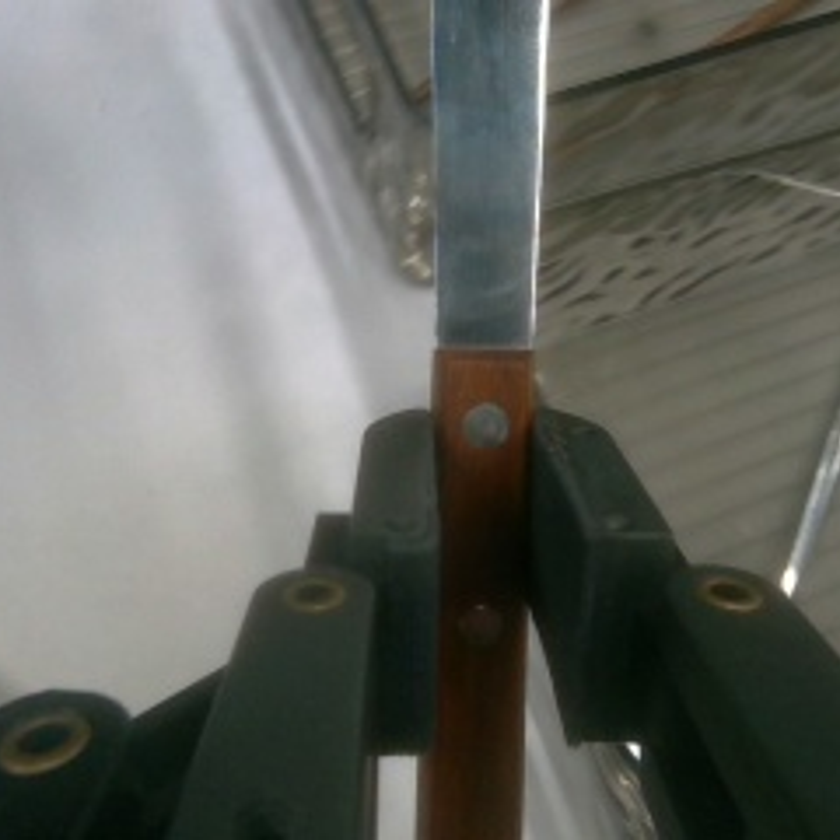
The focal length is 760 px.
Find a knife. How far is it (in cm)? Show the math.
Pixel: (488, 204)
Opposite edges: (436, 419), (530, 420)
Span in the image = √((530 - 436)² + (420 - 419)²) = 94 px
True span ≈ 1.1 cm
Distance from the camera = focal length · true span / span in the image = 760 · 1.1 / 94 = 8.9 cm
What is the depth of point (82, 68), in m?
0.27
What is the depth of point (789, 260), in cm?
25.6
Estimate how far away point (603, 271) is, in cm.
20.7
